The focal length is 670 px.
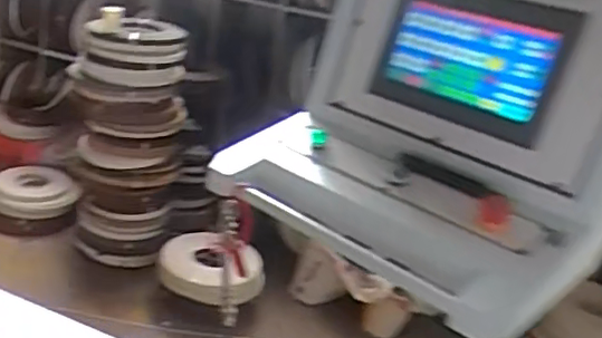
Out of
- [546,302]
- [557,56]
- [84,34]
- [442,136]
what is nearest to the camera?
[546,302]

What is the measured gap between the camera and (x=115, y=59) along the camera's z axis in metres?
2.507

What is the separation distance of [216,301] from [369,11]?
167.2cm

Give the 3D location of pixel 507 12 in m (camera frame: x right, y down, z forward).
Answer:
(0.289, -0.223, 1.006)

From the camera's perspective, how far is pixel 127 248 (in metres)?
2.858

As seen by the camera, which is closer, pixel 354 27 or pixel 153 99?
pixel 354 27

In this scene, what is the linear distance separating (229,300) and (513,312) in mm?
1832

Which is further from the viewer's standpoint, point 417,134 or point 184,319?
point 184,319

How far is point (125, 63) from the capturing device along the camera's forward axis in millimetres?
2520

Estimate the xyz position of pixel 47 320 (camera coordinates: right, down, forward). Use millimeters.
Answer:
(-396, 240, 1003)

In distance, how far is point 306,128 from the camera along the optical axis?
3.790 ft

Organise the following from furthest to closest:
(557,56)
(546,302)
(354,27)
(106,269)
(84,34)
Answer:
1. (106,269)
2. (84,34)
3. (354,27)
4. (557,56)
5. (546,302)

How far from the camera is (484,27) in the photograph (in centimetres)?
102.8

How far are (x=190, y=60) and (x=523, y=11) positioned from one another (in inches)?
82.24

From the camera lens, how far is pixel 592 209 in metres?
0.964

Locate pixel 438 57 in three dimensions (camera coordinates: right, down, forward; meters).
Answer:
(0.206, -0.172, 1.068)

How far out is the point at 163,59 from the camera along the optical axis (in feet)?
8.910

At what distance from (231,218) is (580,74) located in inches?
20.95

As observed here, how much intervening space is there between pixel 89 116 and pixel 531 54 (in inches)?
82.55

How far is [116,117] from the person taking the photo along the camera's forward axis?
8.760ft

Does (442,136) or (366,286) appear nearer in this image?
(442,136)

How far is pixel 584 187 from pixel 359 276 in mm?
1896

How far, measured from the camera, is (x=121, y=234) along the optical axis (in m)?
2.814
